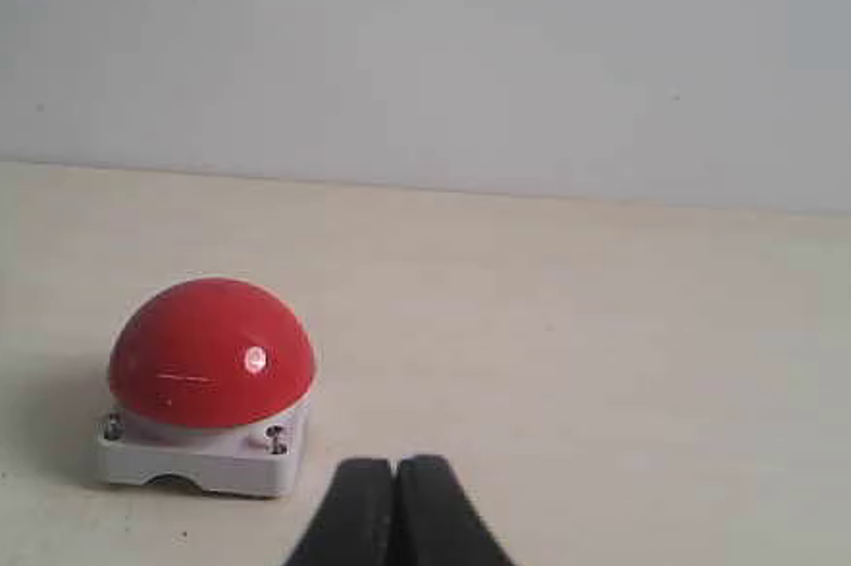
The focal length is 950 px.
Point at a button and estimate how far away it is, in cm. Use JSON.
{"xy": [212, 380], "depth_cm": 38.6}
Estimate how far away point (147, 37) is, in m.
0.69
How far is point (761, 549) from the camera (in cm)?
39.6
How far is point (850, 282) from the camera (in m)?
0.60
